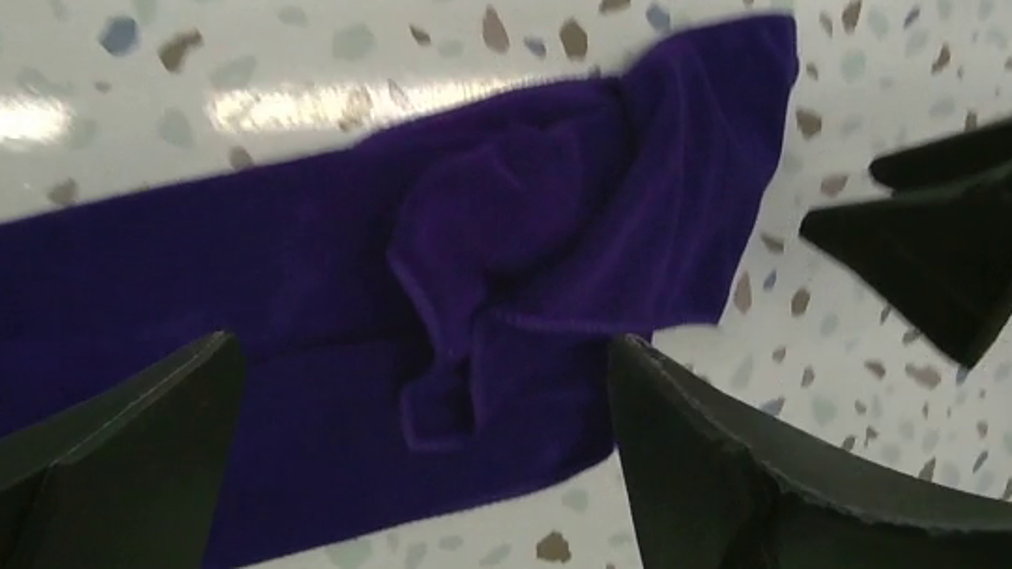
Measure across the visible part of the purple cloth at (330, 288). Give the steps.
Real span ~ 16.1 cm
Edges: (295, 161), (396, 523)
Span in the image = sqrt((396 - 295)**2 + (523 - 161)**2) = 376 px
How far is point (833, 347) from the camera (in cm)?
40.5
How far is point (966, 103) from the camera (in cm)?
43.6
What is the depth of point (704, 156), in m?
0.325
